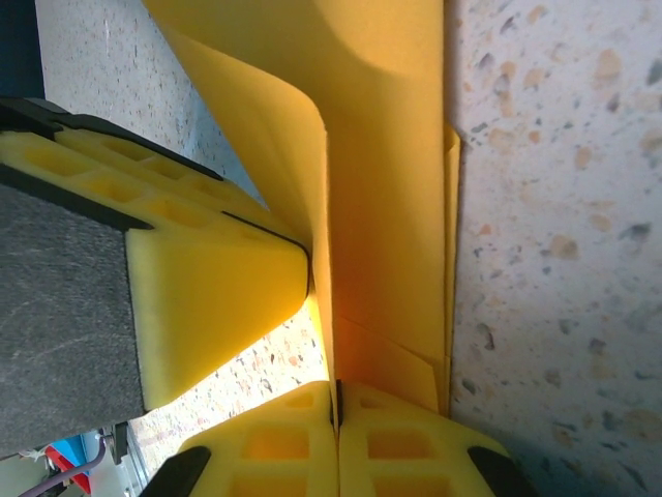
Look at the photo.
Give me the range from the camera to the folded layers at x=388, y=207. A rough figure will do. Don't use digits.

Eight centimetres.

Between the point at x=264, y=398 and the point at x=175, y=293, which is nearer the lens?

The point at x=175, y=293.

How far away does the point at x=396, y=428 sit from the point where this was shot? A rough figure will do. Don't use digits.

Seven centimetres.

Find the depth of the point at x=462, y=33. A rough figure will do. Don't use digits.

Six centimetres.

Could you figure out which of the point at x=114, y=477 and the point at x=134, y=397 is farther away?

The point at x=114, y=477.

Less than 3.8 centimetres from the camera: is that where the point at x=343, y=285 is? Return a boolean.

False

